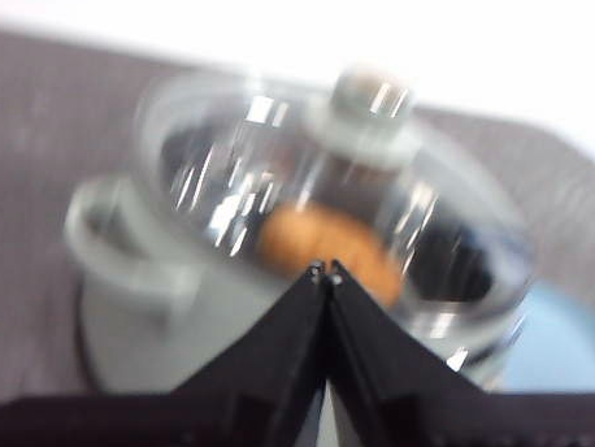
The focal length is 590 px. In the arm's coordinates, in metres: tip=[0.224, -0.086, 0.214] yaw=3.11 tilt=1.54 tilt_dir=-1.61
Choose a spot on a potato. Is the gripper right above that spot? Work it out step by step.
Potato: at (324, 243)
Spot straight below the gripper: below the picture
Error right in the picture ≈ 0.033 m
Error up in the picture ≈ 0.194 m
Picture right, in the arm's axes = (cos(yaw), sin(yaw)) = (cos(3.11), sin(3.11)) = (-1.000, 0.032)
Picture up, in the arm's axes = (-sin(yaw), cos(yaw)) = (-0.032, -1.000)
Move = error right × picture right + error up × picture up = 0.033 × (-1.000, 0.032) + 0.194 × (-0.032, -1.000) = (-0.039, -0.193) m
Target = tip + move = (0.224, -0.086) + (-0.039, -0.193) = (0.185, -0.279) m
Distance to move = √((-0.039)² + (-0.193)²) = 0.197 m
Lined up (within 0.02 m)? 0.197 ≥ 0.02, so no
